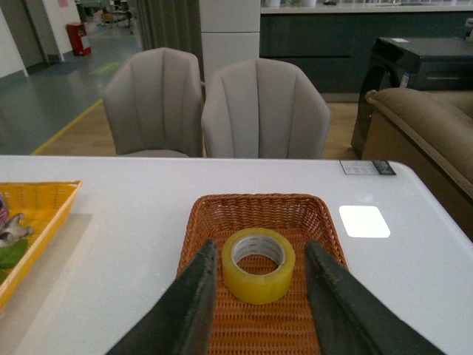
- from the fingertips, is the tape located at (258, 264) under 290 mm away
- No
